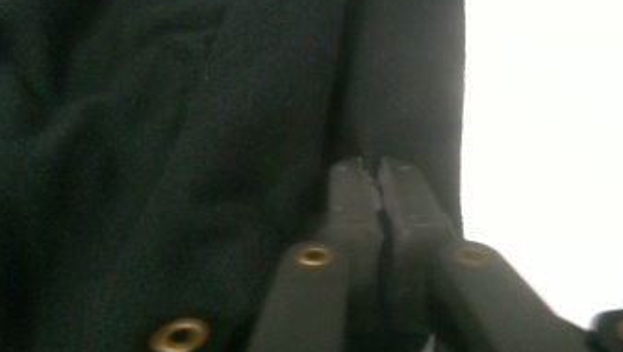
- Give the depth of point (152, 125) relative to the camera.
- The camera is 110 millimeters from point (152, 125).
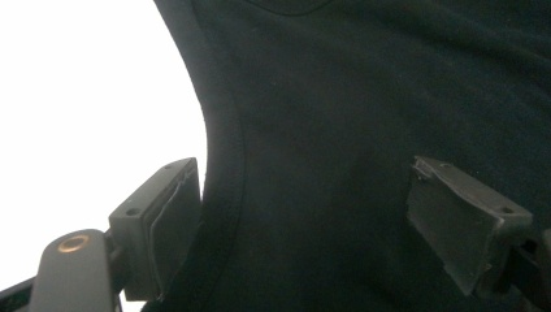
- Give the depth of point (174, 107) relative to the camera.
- The camera is 141 millimeters from point (174, 107).
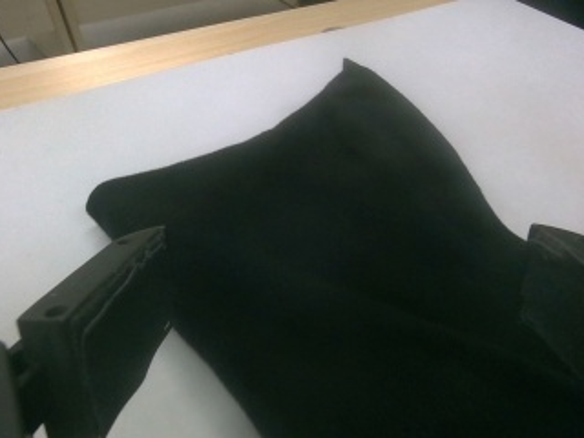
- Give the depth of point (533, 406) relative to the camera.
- The camera is 156 millimeters from point (533, 406).
